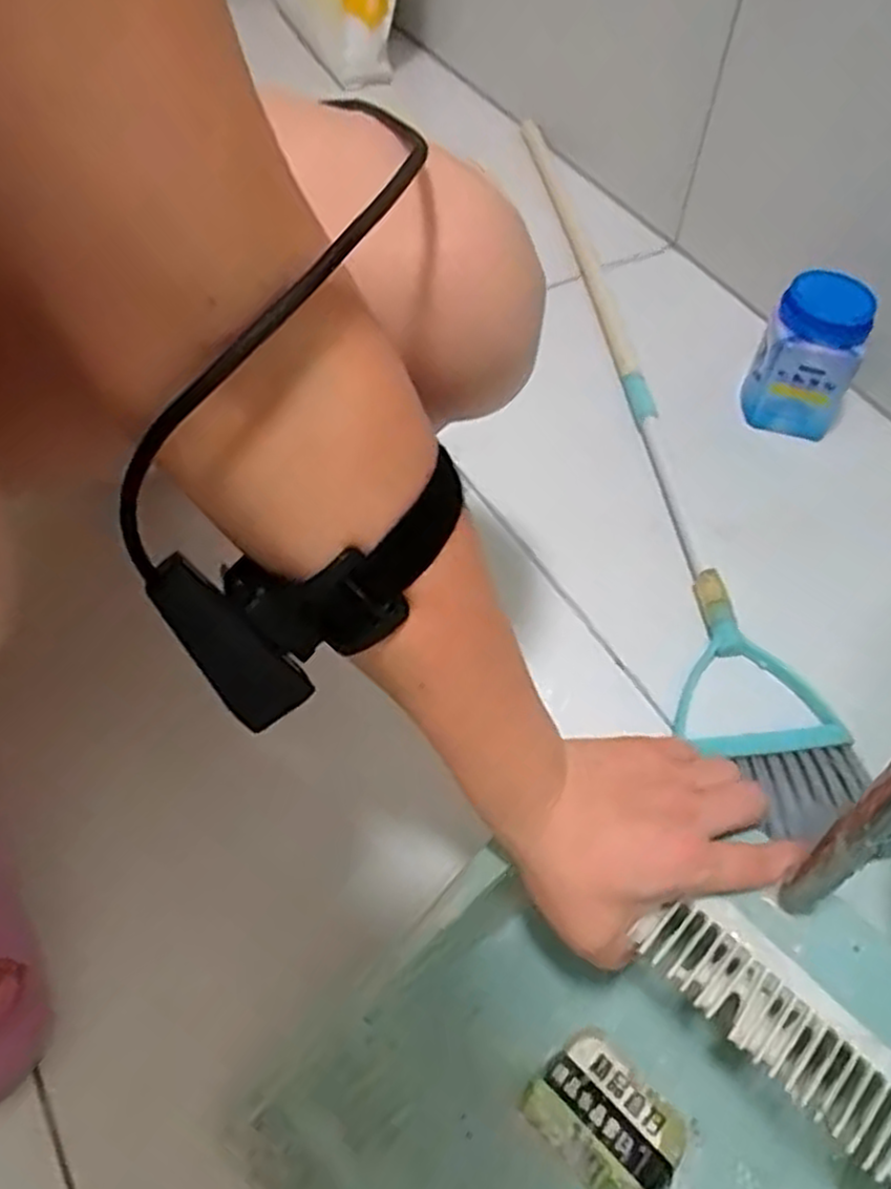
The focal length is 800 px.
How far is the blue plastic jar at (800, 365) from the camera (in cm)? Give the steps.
Edges: (841, 272), (775, 433)
Actual span ≈ 15.2 cm
Span in the image = √((841 − 775)² + (433 − 272)²) = 174 px
Depth = focal length × actual span / span in the image = 800 × 15.2 / 174 = 69.9 cm
